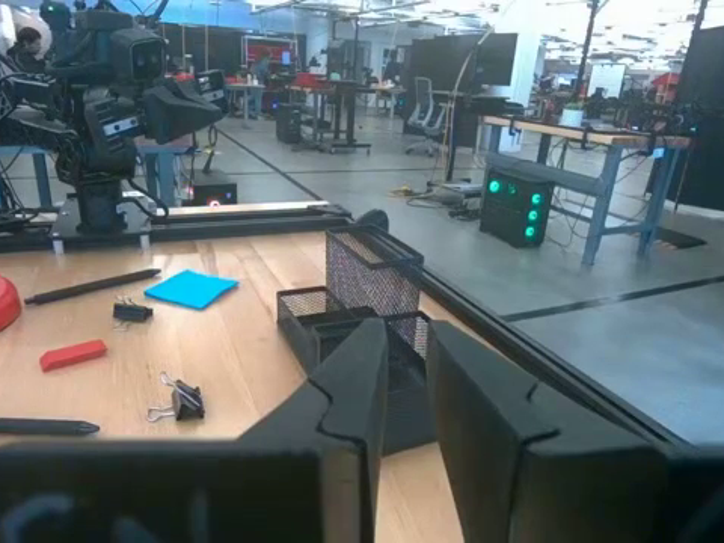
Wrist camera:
Query: What's the distance to pixel (415, 26) from the camera position?
Result: Roughly 4.51 metres from the viewpoint.
Query: Work out how far pixel (220, 276) is from the camera's viewpoint.
Result: Somewhere near 0.61 metres.
Query: Less than 7 metres from the camera: is that where pixel (439, 202) is?
Result: Yes.
